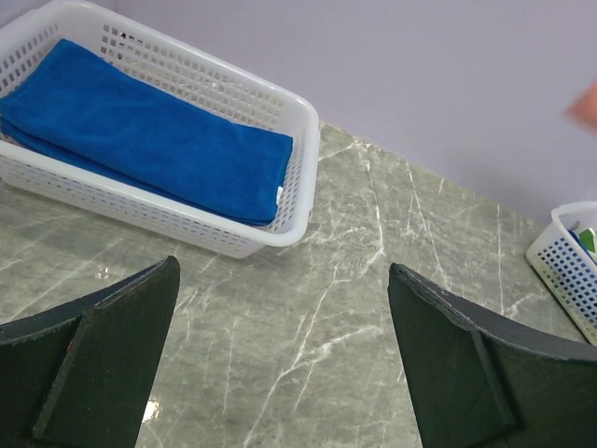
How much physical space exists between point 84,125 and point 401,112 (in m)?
0.520

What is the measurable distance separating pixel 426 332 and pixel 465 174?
0.741 meters

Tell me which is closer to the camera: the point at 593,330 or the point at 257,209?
the point at 257,209

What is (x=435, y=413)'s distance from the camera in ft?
0.323

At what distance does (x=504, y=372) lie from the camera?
0.216ft

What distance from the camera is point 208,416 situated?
33.8 centimetres

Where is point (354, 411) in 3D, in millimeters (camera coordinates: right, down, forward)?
(63, 203, 399)

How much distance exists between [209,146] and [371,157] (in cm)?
35.1

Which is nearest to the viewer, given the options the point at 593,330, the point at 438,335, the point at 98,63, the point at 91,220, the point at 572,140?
the point at 438,335

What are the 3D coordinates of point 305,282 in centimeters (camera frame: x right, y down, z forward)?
(1.1, 7.2, 47.0)

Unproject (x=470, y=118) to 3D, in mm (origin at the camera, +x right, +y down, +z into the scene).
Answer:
(318, -199, 666)

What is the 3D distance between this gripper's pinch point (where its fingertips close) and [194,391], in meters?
0.258

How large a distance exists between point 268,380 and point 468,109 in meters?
0.573

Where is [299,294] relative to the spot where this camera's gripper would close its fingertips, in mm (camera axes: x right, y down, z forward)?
(9, 67, 307)

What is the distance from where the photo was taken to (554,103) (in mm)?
623

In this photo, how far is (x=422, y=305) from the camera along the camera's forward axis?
4.30 inches

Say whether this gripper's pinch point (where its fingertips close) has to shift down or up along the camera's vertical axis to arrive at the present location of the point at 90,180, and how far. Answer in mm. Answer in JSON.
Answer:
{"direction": "up", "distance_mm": 57}

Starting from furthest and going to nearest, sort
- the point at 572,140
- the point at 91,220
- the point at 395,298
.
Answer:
the point at 572,140 > the point at 91,220 > the point at 395,298

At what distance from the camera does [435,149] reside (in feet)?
2.385

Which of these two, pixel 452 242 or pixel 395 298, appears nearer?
pixel 395 298

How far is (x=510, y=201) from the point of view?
799 mm

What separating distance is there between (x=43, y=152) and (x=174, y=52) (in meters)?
0.208

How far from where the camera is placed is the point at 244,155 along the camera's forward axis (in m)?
0.462

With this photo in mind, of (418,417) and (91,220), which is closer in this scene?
(418,417)

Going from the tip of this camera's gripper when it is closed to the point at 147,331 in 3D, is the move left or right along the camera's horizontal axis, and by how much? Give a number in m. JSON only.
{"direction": "left", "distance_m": 0.043}

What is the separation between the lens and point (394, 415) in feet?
1.357

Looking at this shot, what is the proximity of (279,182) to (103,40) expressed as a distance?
290mm
